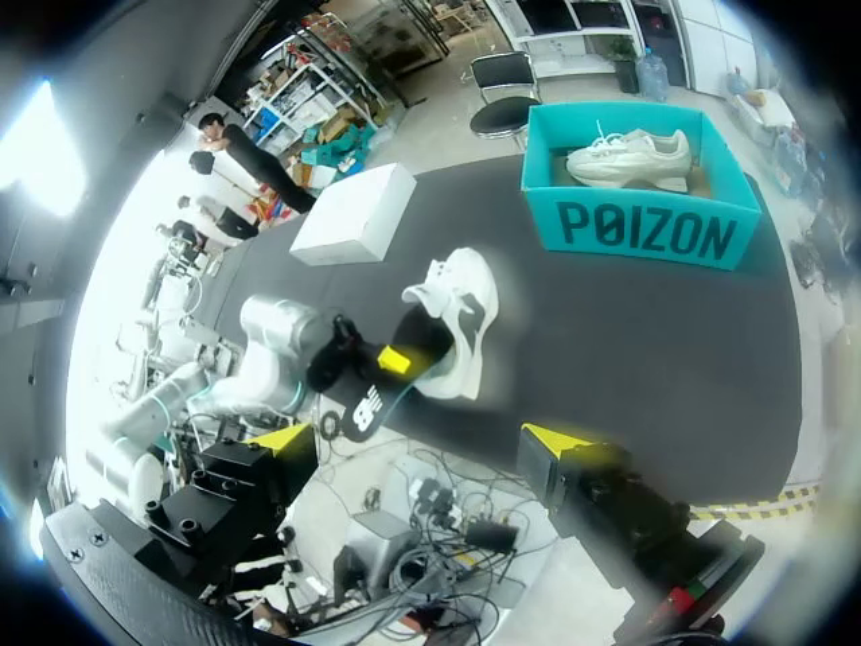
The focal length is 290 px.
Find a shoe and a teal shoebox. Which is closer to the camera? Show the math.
Shoe: pixel (459, 295), depth ~ 46.4 cm
Teal shoebox: pixel (643, 222), depth ~ 30.4 cm
Comparison: 30.4 < 46.4
Closer to the camera: teal shoebox
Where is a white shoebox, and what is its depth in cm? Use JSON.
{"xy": [351, 222], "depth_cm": 70.2}
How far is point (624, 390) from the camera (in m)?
0.336
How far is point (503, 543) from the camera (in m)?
0.822
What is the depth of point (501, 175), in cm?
61.6
